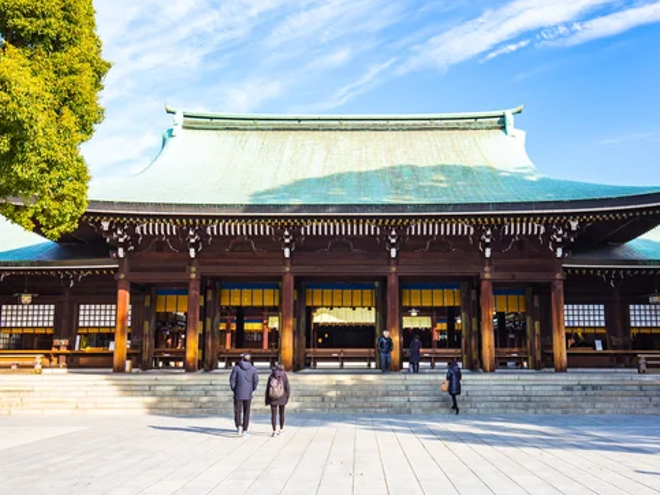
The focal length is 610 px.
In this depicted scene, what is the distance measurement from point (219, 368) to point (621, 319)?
50.5 feet

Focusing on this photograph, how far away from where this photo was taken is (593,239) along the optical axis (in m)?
23.0

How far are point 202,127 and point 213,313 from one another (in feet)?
30.9

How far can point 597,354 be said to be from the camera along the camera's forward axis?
21928mm

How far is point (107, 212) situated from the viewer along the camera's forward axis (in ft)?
62.2

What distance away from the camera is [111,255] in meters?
21.3

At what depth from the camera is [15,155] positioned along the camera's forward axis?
10.1m

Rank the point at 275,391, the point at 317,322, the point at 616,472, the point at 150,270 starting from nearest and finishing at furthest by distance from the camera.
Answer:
the point at 616,472 → the point at 275,391 → the point at 150,270 → the point at 317,322

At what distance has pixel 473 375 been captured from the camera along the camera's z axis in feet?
63.7

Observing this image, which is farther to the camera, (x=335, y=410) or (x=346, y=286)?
(x=346, y=286)

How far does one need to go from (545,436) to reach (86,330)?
17641mm

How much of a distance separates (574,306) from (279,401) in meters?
14.6

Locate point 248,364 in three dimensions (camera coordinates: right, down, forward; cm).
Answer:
(-171, 243, 1276)

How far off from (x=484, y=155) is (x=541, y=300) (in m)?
6.69

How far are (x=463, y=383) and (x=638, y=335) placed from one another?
9251mm

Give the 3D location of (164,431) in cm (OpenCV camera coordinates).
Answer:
(-364, 405, 1358)

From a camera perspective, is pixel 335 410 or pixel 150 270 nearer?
pixel 335 410

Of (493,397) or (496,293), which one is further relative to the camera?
(496,293)

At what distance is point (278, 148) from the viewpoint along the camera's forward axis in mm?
26515

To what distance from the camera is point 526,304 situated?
23.1 m

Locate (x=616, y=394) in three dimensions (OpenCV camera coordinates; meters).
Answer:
(8.39, 4.29, 17.71)

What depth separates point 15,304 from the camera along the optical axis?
78.0ft

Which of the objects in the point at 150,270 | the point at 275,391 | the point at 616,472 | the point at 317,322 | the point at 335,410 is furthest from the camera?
the point at 317,322
